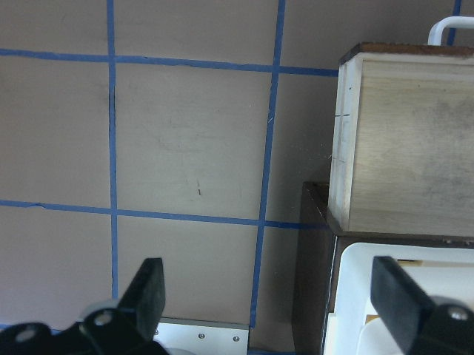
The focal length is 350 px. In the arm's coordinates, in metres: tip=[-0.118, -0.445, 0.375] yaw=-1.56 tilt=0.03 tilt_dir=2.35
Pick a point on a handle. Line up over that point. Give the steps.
Handle: pixel (455, 21)
Where the gripper would land: (260, 146)
Offset right in the image ≈ 0.192 m
Offset up in the image ≈ 0.143 m
Image right, in the arm's axes = (cos(yaw), sin(yaw)) = (cos(-1.56), sin(-1.56)) = (0.011, -1.000)
Image up, in the arm's axes = (-sin(yaw), cos(yaw)) = (1.000, 0.011)
Move = offset right × image right + offset up × image up = 0.192 × (0.011, -1.000) + 0.143 × (1.000, 0.011) = (0.145, -0.190) m
Goal = tip + move = (-0.118, -0.445) + (0.145, -0.190) = (0.027, -0.635) m
Distance to move = √(0.145² + (-0.190)²) = 0.239 m
Lined up before the move (within 0.02 m)? 0.239 ≥ 0.02, so no
